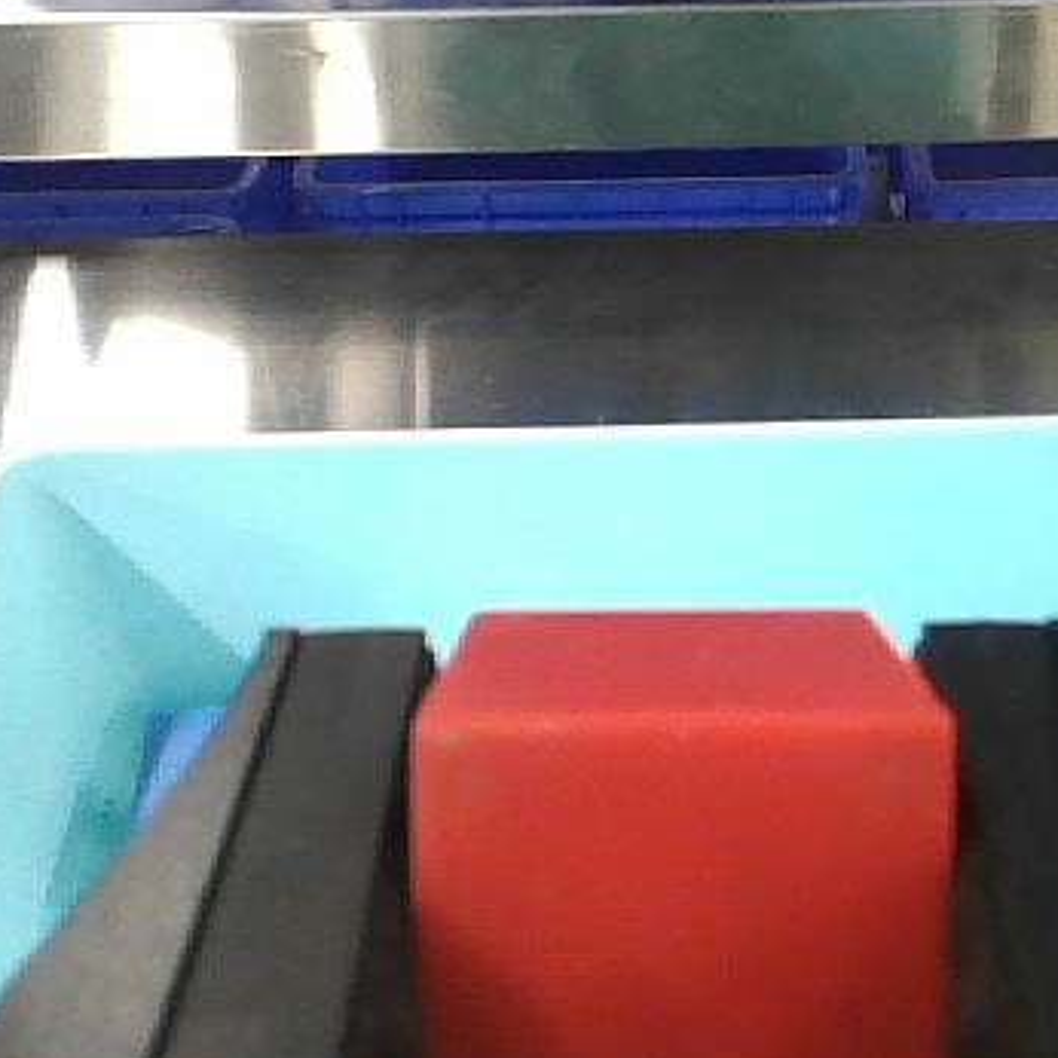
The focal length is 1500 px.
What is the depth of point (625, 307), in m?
0.565
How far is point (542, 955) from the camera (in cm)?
9.2
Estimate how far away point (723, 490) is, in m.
0.366
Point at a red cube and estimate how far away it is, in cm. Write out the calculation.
Location: (689, 811)
Edges: (414, 856), (952, 856)
Size in the image = 952 − 414 = 538 px
Physical size ≈ 3.3 cm
Distance = focal length × physical size ÷ size in the image = 1500 × 3.3 ÷ 538 = 9.2 cm
